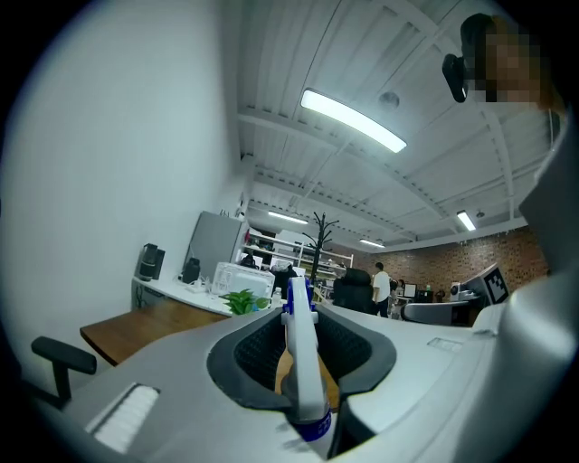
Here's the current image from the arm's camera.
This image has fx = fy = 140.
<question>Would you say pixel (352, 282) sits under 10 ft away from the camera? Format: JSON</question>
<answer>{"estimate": true}</answer>
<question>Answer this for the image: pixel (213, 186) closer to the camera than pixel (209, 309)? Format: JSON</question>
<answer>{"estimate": false}</answer>
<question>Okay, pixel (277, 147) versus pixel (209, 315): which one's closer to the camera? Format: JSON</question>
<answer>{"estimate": "pixel (209, 315)"}</answer>
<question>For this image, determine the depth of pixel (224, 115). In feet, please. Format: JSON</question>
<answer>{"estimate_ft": 3.5}</answer>
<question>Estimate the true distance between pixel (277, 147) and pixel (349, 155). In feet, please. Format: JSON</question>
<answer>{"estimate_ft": 3.7}</answer>
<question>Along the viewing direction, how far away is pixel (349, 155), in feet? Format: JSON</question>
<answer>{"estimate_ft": 5.2}</answer>
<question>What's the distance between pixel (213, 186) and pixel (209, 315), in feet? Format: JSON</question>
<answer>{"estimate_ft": 4.7}</answer>
